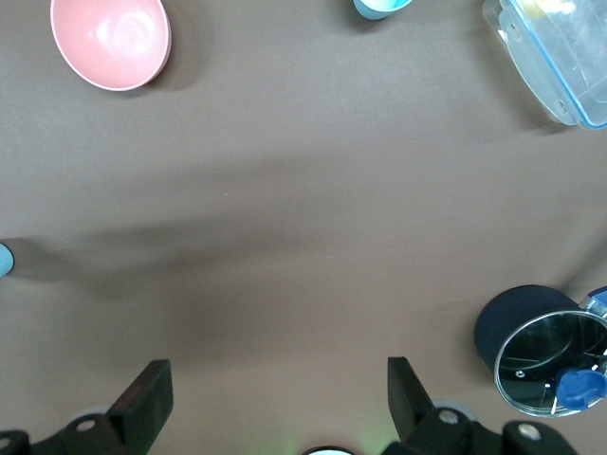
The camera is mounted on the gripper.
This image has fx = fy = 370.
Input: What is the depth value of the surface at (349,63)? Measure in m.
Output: about 0.467 meters
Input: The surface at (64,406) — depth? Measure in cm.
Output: about 66.0 centimeters
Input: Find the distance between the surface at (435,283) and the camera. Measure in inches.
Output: about 21.9 inches
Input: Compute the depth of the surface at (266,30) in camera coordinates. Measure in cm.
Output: about 45.9 centimeters
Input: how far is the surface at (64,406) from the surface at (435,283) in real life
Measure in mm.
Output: about 686 millimeters
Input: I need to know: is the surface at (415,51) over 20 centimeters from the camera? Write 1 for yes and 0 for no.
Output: 1
